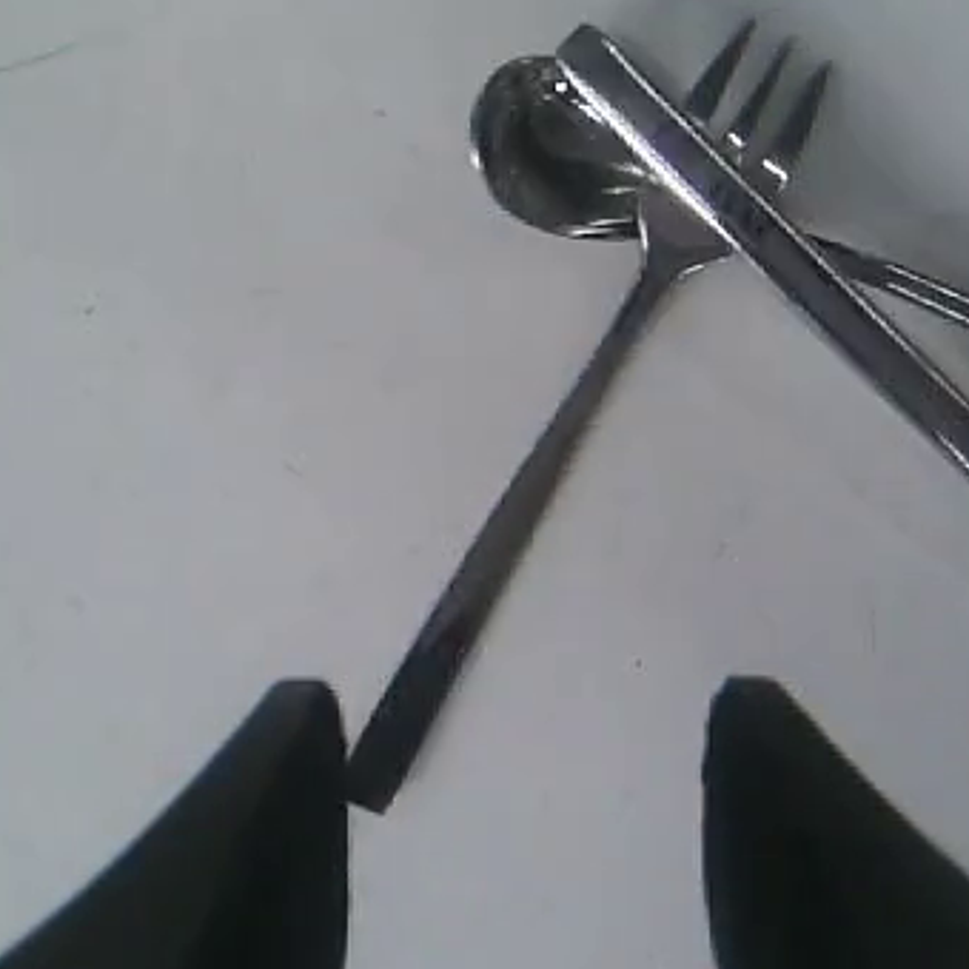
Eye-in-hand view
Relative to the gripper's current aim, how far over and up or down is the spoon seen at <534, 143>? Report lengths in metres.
Right 0.003 m, up 0.028 m
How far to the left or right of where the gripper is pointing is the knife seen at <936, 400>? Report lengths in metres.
Right 0.076 m
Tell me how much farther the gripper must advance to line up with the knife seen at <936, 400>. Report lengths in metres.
Around 0.136 m
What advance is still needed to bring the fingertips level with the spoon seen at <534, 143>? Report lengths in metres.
Around 0.149 m
